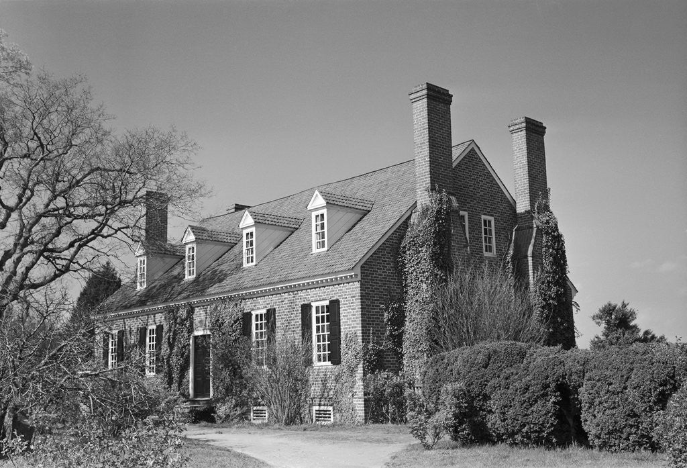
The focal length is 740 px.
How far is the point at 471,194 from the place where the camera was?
24.2 m

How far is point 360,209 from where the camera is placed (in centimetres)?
2422

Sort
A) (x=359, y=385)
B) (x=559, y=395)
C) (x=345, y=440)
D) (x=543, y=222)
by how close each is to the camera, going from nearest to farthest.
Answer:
(x=559, y=395), (x=345, y=440), (x=359, y=385), (x=543, y=222)

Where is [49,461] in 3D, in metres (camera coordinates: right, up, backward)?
(-3.79, -2.93, -9.54)

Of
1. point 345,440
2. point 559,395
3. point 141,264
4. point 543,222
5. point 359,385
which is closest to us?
point 559,395

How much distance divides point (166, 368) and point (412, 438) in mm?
14018

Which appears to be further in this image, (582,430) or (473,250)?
(473,250)

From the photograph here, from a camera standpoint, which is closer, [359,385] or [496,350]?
[496,350]

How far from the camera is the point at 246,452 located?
600 inches

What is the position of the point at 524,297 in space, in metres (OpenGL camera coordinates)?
(5.60, -1.97, -22.84)

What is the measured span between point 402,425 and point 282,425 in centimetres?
368

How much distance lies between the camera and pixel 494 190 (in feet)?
82.4

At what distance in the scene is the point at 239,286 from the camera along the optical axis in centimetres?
2503

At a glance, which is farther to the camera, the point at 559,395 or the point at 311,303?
the point at 311,303

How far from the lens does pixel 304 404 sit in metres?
21.8

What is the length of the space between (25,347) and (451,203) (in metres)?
13.8

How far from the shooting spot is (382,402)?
20438 millimetres

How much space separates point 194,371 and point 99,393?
1508cm

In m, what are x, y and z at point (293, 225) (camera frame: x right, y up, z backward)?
(-1.83, 0.29, -27.11)

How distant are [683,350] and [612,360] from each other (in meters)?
1.13

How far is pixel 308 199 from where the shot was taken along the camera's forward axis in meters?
29.1

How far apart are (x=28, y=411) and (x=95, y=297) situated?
28.5 m

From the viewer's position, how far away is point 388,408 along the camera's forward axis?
2044cm
